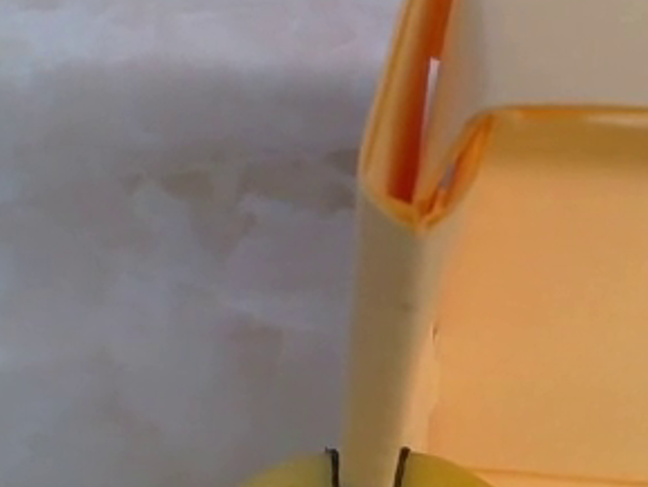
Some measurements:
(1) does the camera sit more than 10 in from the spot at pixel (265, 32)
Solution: Nope
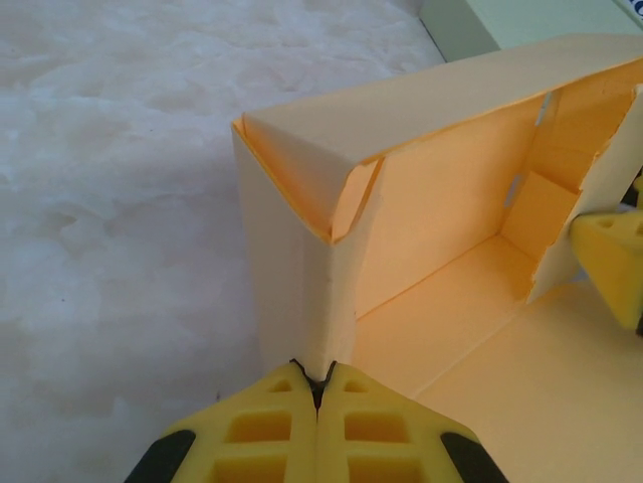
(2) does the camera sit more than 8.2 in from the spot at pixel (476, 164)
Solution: Nope
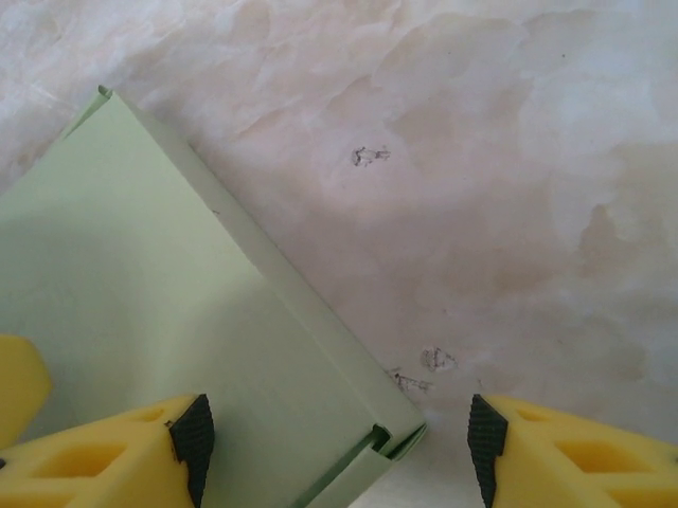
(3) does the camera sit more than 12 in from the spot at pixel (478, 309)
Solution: Nope
